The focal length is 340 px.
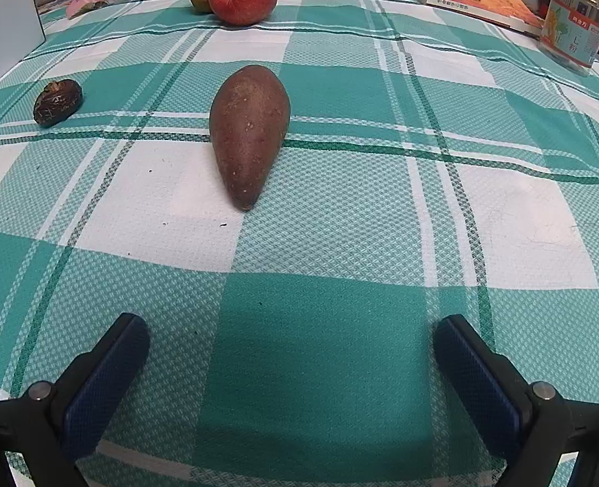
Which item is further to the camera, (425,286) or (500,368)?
(425,286)

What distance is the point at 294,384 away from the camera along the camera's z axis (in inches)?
4.04

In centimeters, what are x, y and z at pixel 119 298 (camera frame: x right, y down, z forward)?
(-6.8, 2.2, 11.6)

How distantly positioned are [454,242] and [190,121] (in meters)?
0.155

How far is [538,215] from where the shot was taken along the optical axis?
147 millimetres

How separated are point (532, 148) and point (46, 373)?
28.6cm

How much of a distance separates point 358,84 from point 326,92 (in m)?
0.028

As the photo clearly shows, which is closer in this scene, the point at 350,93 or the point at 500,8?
the point at 350,93

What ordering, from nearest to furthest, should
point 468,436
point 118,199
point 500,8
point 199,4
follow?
point 468,436 < point 118,199 < point 199,4 < point 500,8

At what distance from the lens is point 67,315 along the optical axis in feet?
0.359

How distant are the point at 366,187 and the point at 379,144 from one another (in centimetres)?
3.5

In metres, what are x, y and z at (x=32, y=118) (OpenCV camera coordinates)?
(-0.213, -0.095, 0.194)

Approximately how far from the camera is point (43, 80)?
0.233m

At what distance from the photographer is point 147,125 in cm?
17.9

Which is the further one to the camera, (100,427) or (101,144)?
(101,144)

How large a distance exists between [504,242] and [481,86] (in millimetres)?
161

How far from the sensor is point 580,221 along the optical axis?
14.6cm

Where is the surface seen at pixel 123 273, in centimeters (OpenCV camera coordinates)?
(-7.0, 1.3, 12.3)

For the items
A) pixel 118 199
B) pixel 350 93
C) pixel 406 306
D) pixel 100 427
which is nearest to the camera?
pixel 100 427

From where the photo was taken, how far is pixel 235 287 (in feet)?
0.400

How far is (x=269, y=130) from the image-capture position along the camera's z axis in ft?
0.461

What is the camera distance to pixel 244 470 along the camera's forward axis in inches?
3.36

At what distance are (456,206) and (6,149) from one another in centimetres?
29.4
